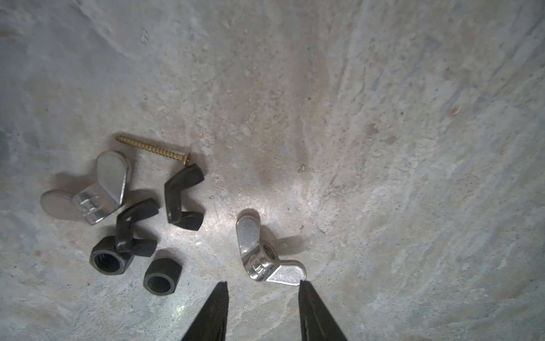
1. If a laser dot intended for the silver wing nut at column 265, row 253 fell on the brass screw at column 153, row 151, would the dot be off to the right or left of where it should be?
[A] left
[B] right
A
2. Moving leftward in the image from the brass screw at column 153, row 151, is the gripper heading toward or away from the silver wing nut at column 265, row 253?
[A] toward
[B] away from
B
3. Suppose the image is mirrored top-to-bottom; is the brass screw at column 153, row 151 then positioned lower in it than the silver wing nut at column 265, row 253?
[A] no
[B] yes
B
